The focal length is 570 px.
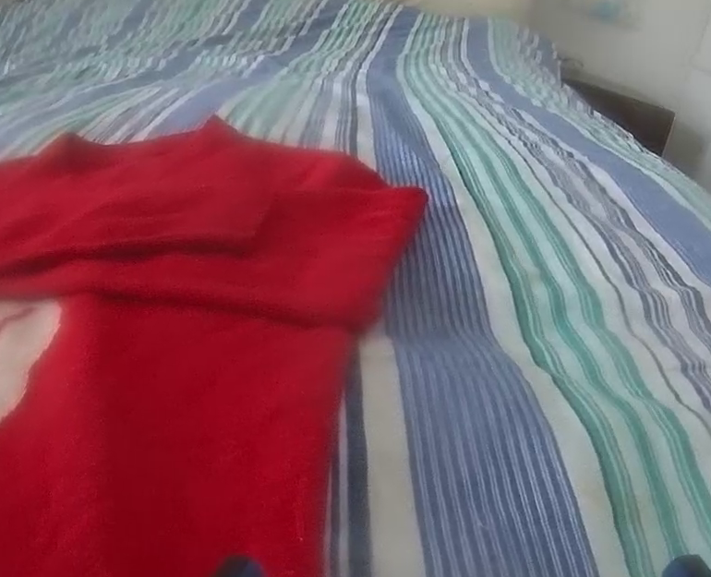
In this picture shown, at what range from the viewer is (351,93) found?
67.4 cm

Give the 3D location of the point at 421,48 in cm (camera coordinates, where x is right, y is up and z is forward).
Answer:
(12.4, 54.3, 119.1)

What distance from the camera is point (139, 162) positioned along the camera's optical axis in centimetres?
39.5

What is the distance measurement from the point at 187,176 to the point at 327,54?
0.861 metres

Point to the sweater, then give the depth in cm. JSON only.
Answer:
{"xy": [37, 467], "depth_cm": 15.8}

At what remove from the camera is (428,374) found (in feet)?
0.727

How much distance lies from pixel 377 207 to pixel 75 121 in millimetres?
389

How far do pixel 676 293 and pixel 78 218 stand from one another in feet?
1.139

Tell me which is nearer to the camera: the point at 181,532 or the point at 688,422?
the point at 181,532

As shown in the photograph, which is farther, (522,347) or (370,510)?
(522,347)

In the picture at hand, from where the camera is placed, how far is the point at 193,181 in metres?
0.348

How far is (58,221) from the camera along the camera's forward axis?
0.303 meters

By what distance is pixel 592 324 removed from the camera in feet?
0.887

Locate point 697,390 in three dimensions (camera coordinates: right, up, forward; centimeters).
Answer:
(16.1, -4.3, 23.1)

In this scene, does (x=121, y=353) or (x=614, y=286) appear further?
(x=614, y=286)

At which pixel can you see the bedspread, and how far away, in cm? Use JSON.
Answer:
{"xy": [592, 375], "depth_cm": 23.8}

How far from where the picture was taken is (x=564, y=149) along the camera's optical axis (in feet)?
1.721

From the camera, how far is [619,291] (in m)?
0.298

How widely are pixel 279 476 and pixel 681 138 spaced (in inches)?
78.42
